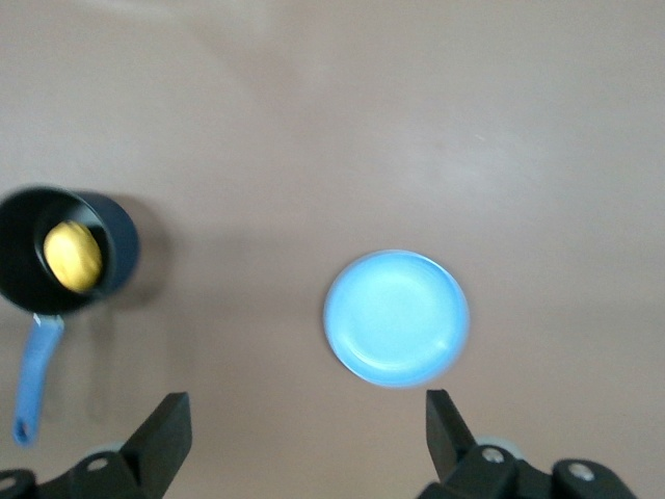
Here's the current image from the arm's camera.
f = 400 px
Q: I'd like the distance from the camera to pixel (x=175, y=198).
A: Close to 579 mm.
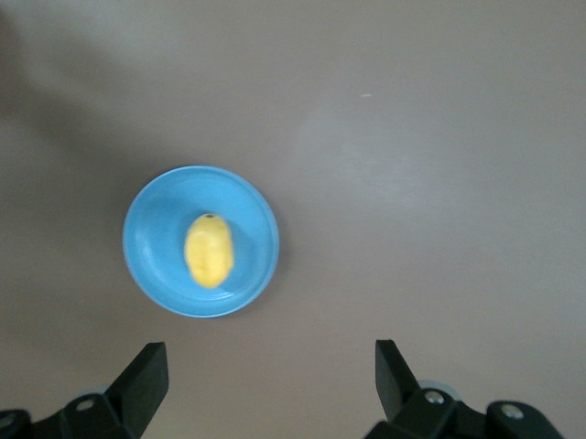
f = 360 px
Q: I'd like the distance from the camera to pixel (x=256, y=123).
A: Close to 449 mm.
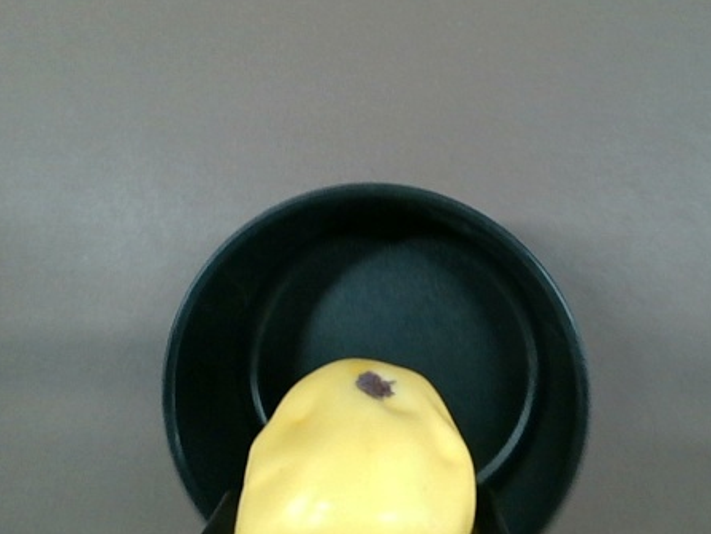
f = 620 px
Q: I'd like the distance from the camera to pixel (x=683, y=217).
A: Close to 299 mm.
